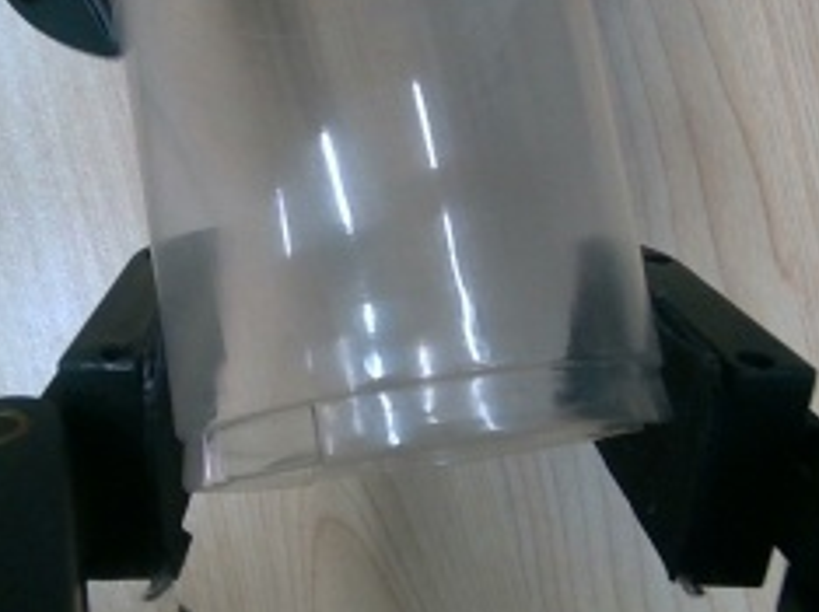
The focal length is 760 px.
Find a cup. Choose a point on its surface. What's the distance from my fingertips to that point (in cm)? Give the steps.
Where the fingertips would meet: at (380, 301), depth ≈ 11.2 cm
Cup: at (369, 138), depth ≈ 7.0 cm
Forward = object depth − fingertip depth = 7.0 − 11.2 = -4.2 cm
Right of the fingertips ≈ -0.4 cm
Down from the fingertips ≈ -1.8 cm
Straight-line distance = √(forward² + right² + down²) = √((-4.2)² + (-0.4)² + (-1.8)²) = 4.6 cm
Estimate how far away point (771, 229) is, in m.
0.194
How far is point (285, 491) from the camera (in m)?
0.186
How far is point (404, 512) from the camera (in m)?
0.189
